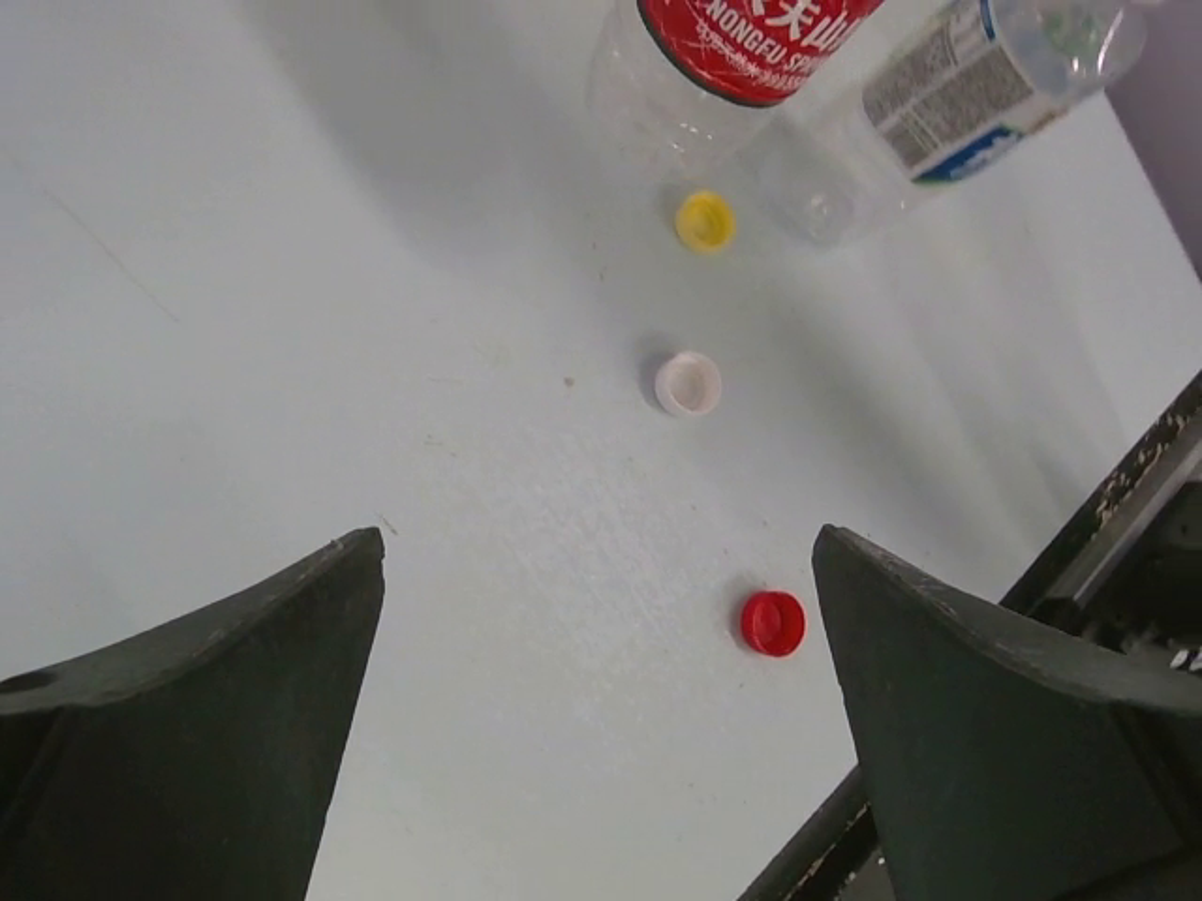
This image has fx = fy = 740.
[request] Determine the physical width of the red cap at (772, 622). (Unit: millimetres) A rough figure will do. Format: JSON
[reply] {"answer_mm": 34}
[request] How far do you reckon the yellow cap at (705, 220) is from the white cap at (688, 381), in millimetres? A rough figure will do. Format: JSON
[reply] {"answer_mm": 89}
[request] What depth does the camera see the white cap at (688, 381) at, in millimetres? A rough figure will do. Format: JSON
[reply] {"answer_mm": 366}
